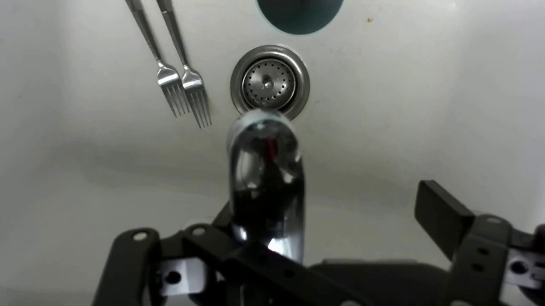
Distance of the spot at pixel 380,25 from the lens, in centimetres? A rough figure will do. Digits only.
43
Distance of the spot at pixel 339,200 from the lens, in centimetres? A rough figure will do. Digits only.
50
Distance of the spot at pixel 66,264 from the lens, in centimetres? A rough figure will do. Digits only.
30
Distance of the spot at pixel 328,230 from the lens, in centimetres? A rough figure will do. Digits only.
50
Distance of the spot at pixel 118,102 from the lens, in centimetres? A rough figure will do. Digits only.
42
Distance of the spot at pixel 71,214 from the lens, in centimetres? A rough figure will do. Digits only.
37
